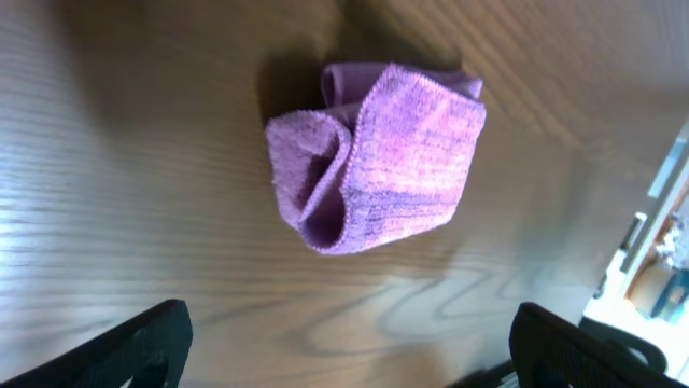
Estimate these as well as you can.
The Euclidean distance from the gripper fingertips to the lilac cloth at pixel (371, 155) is 9.5 cm.
